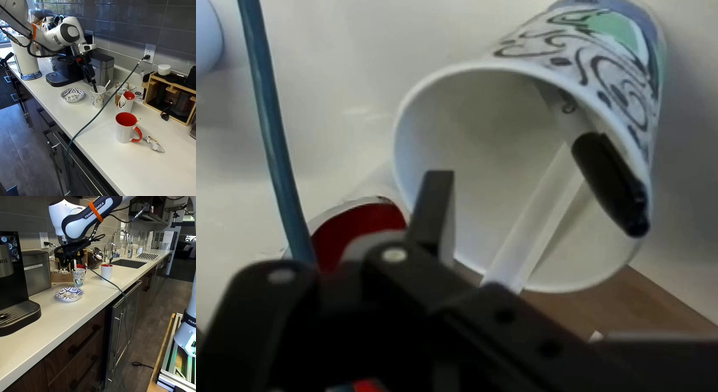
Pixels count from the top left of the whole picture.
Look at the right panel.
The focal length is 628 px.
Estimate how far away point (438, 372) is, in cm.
9.6
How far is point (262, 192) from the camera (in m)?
0.45
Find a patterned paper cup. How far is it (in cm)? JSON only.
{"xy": [588, 53], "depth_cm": 20.1}
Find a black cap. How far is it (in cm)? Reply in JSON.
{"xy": [610, 185], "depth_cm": 18.1}
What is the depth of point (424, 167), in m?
0.21
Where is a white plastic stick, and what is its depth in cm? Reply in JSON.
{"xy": [532, 223], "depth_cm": 21.4}
